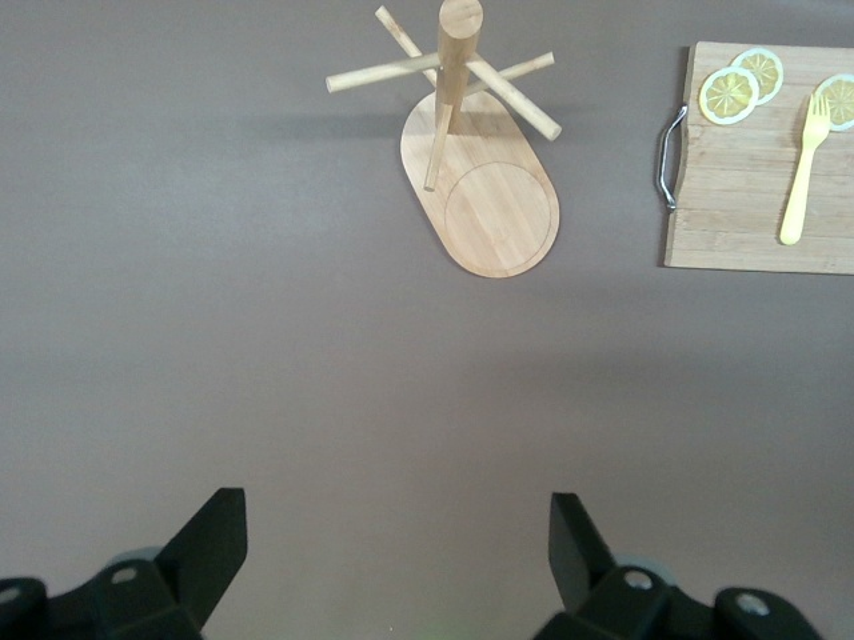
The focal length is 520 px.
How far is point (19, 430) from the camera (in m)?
0.630
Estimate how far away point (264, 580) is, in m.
0.669
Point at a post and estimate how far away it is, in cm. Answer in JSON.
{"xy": [451, 23], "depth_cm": 28.6}
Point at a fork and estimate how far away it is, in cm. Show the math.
Position in the image: (817, 126)
Endpoints: (790, 244), (823, 98)
Apparent size = sqrt((823 - 790)^2 + (244 - 98)^2) = 150 px
True size: about 15.7 cm
Distance = focal length * true size / apparent size = 520 * 15.7 / 150 = 54.4 cm
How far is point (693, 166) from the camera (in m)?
0.570
